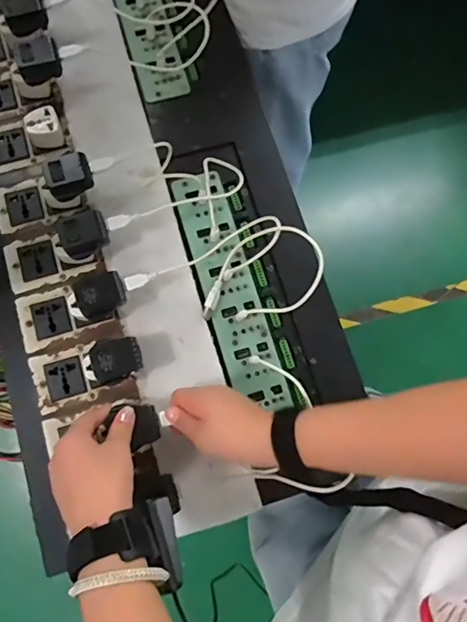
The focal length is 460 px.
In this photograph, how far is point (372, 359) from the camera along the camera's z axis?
135.8 centimetres

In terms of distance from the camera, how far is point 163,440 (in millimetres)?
483

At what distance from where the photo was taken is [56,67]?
0.507m

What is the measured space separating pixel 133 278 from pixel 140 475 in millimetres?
208

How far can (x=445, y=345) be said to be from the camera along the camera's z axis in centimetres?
125.1

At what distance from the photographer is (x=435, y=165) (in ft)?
4.913

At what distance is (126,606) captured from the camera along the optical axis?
0.998 feet

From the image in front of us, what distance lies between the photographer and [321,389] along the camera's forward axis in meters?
0.523

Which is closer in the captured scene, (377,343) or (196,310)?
(196,310)

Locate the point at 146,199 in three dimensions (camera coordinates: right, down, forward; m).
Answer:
(-0.105, -0.134, 0.537)

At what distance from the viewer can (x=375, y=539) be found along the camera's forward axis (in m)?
0.399

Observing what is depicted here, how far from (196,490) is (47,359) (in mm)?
213

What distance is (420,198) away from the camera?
1.536 m

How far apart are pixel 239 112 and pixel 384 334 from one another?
90.6 cm

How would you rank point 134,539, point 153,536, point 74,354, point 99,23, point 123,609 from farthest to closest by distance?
point 99,23 → point 74,354 → point 153,536 → point 134,539 → point 123,609

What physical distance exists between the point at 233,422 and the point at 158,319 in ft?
0.530

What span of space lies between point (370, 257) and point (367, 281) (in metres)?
0.077

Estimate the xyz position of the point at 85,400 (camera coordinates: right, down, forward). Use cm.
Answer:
(-16.2, 9.8, 49.1)

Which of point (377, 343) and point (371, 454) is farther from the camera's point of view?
point (377, 343)

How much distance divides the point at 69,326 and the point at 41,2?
0.377 metres

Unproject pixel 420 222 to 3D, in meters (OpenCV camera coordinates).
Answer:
(0.615, -0.294, 1.548)

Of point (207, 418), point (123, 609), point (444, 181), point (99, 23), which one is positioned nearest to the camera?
point (123, 609)
